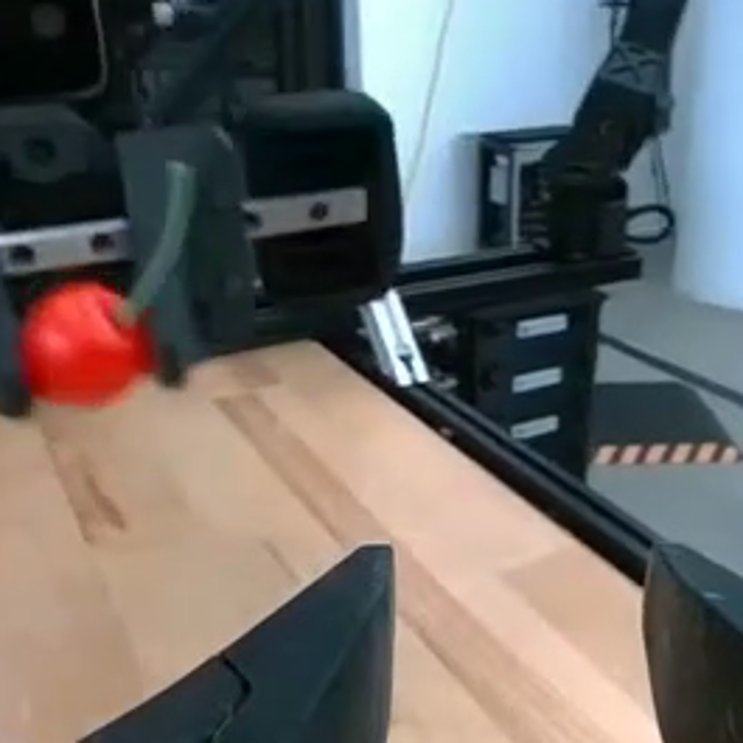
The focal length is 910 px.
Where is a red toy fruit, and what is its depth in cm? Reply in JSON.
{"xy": [88, 349], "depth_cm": 17.6}
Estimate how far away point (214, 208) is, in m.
0.22
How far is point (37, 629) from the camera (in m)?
0.34
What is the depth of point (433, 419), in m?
0.52
